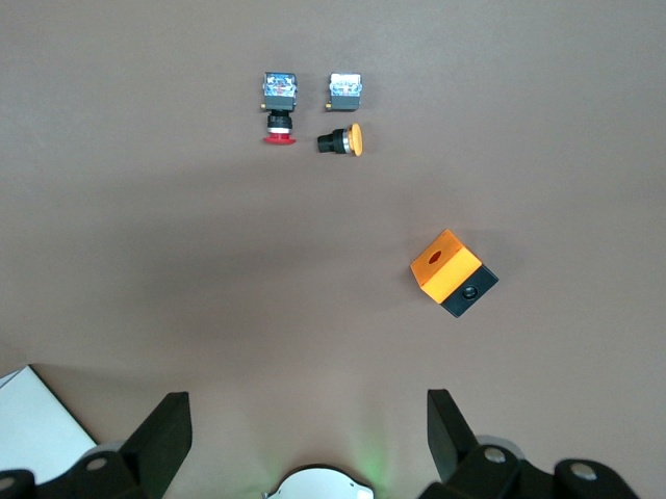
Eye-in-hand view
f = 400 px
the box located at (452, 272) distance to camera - 479 mm.
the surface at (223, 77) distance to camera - 470 mm.
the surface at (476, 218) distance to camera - 531 mm.
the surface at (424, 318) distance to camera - 582 mm.
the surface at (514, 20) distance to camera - 450 mm.
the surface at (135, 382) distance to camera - 617 mm.
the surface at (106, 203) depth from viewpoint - 520 mm.
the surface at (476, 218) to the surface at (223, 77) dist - 361 mm.
